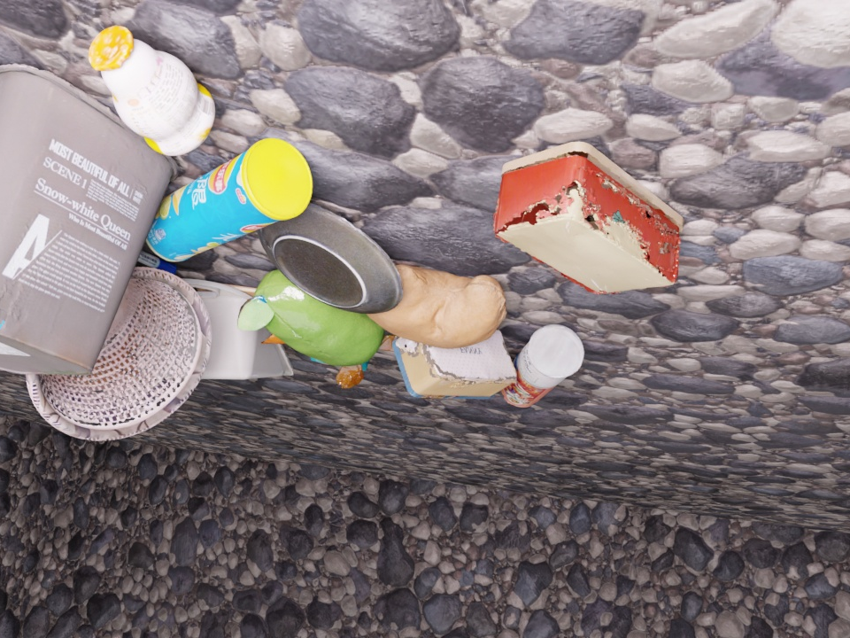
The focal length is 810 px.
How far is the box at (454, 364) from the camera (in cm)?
106.2
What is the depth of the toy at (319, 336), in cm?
106.5
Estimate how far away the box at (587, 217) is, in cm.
68.7
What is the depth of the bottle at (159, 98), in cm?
60.3
